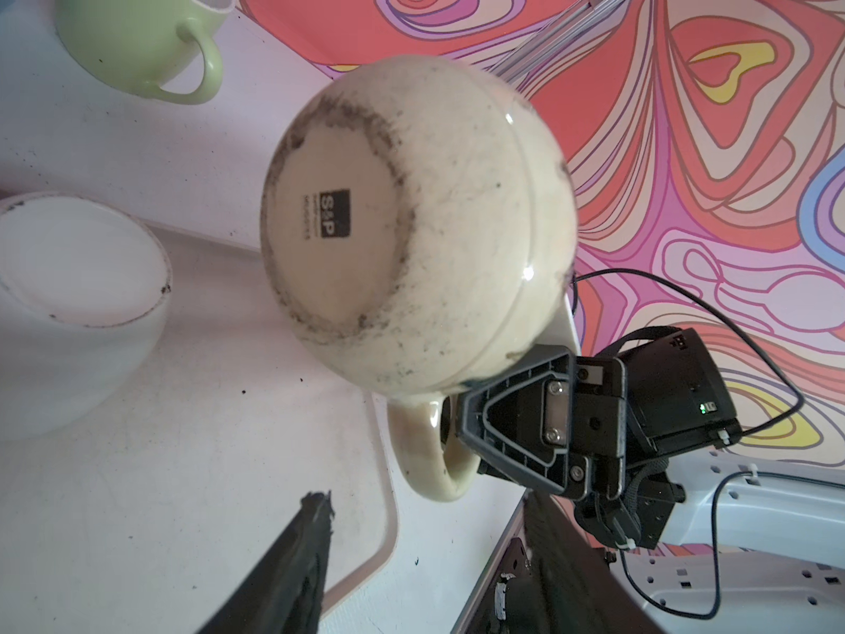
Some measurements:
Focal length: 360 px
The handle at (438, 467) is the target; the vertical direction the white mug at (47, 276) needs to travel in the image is down.
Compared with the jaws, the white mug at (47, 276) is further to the left in the image.
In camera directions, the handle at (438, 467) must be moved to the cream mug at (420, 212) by 0 centimeters left, 7 centimeters up and 4 centimeters back.
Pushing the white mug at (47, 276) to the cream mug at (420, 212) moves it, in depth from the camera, closer
